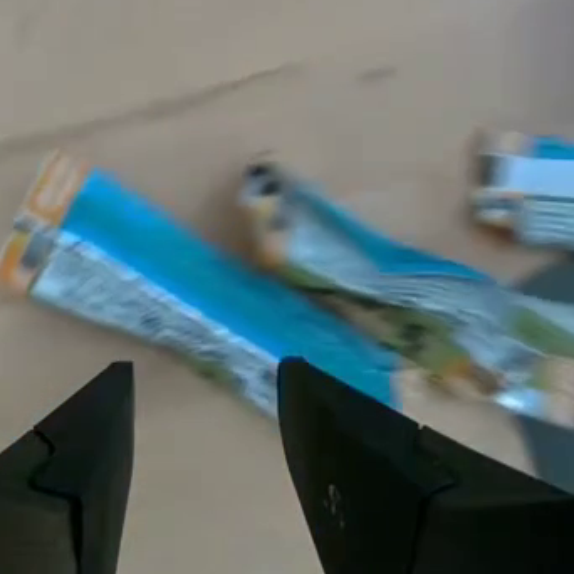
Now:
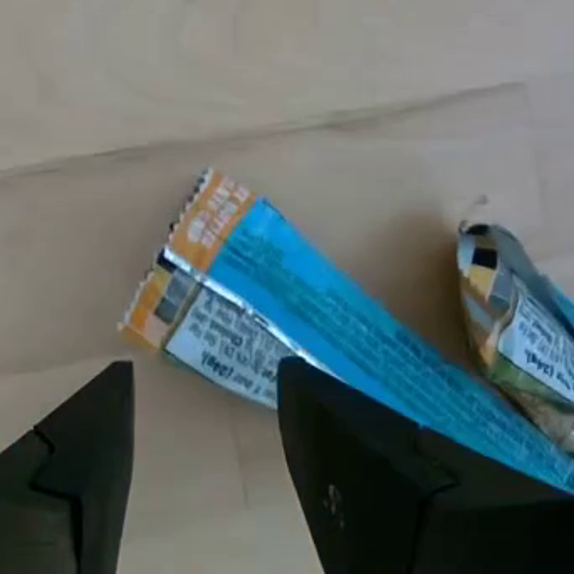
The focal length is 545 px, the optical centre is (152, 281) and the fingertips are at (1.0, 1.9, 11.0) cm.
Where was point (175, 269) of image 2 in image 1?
[30, 230]
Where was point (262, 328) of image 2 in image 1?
[107, 265]
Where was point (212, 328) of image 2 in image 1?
[67, 270]
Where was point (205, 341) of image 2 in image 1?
[62, 281]
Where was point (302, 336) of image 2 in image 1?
[141, 268]
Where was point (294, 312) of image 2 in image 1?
[130, 249]
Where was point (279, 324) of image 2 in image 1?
[121, 261]
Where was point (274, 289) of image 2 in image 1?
[112, 233]
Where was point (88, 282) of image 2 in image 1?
out of view
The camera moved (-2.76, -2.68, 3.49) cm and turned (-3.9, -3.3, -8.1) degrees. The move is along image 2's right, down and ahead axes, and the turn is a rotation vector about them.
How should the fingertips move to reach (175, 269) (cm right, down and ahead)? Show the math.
In image 1: (30, 230)
Lens distortion: small
Without the rotation = (30, 230) rotated by (3.9, 3.3, 8.1) degrees = (72, 179)
Shift in x = 72 - 175 = -103 px
Pixels from centre = 72 - 152 = -80 px
Depth = (focal length * move right - pixels from centre * move ahead) / shift = (545 * (-2.76) - (-80) * 3.49) / (-103) = (-1504.2 - (-279.2)) / (-103) = -1225 / (-103) = 11.9 cm
Right of the camera = (x - centre x) * depth / focal length = (175 - 152) * 11.9 / 545 = 0.5 cm
Down from the camera = (y - centre y) * depth / focal length = (269 - 281) * 11.9 / 545 = -0.3 cm
Offset = (right, down, depth) - fingertips = (0.5, -0.3, 11.9) - (1.0, 1.9, 11.0) = (-0.5, -2.2, 0.9) cm
Is that point where the fingertips would close? no
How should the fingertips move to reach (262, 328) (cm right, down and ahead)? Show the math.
In image 1: (107, 265)
Lens distortion: small
Without the rotation = (107, 265) rotated by (3.9, 3.3, 8.1) degrees = (144, 224)
Shift in x = 144 - 262 = -118 px
Pixels from centre = 144 - 152 = -8 px
Depth = (focal length * move right - pixels from centre * move ahead) / shift = (545 * (-2.76) - (-8) * 3.49) / (-118) = (-1504.2 - (-27.92)) / (-118) = -1476.28 / (-118) = 12.5 cm
Right of the camera = (x - centre x) * depth / focal length = (262 - 152) * 12.5 / 545 = 2.5 cm
Down from the camera = (y - centre y) * depth / focal length = (328 - 281) * 12.5 / 545 = 1.1 cm
Offset = (right, down, depth) - fingertips = (2.5, 1.1, 12.5) - (1.0, 1.9, 11.0) = (1.5, -0.8, 1.5) cm
Is that point where the fingertips would close? no
